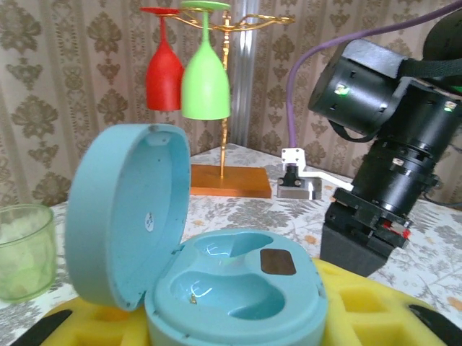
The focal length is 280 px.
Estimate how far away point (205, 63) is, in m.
0.433
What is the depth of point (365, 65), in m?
0.226
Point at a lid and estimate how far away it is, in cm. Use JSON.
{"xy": [128, 196], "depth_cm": 6.6}
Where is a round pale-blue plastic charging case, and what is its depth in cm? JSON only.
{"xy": [234, 287], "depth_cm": 6.6}
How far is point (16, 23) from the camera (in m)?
0.414
